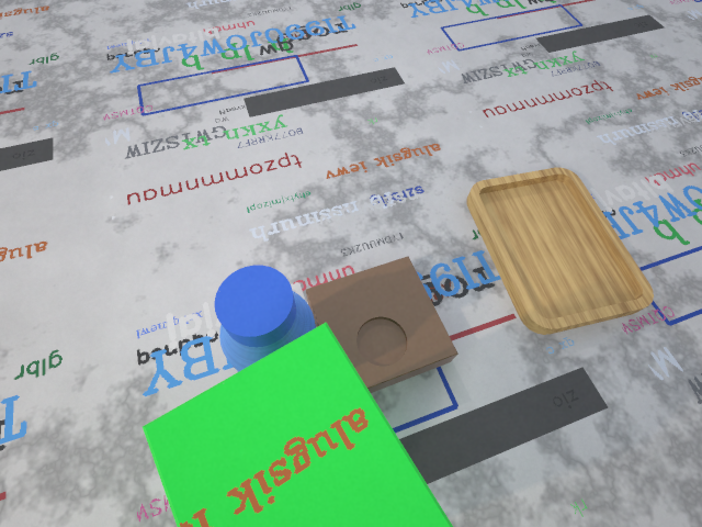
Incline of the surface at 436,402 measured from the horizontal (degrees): 0 degrees
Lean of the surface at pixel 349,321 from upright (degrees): 90 degrees
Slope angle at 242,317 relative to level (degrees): 0 degrees
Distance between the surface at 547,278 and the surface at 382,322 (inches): 5 in
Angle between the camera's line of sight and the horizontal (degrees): 61 degrees
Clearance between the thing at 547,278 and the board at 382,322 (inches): 2 in
